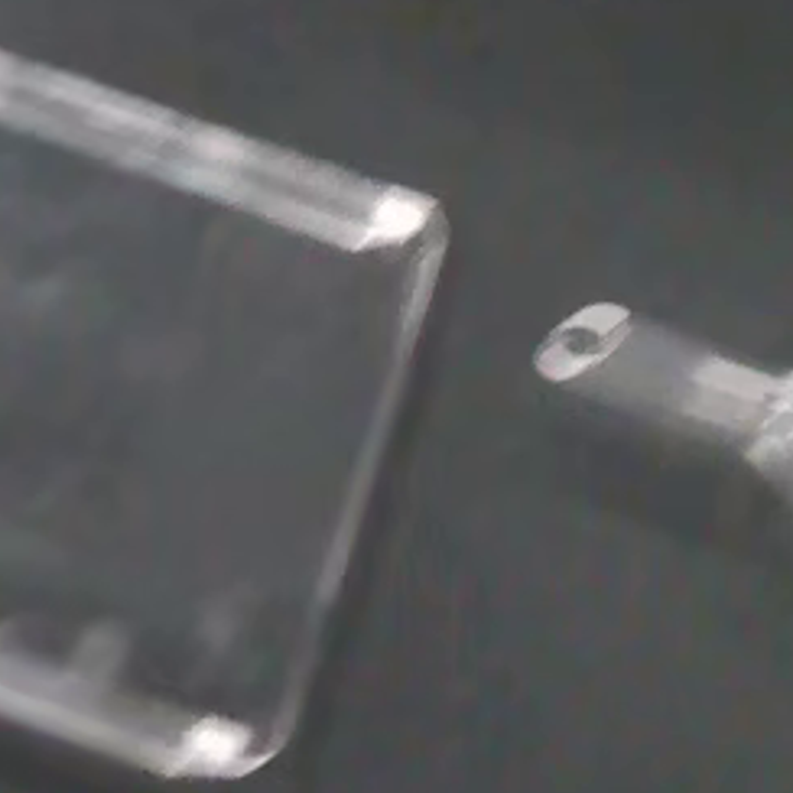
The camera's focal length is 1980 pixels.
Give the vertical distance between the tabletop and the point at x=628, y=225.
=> 0.0 inches.
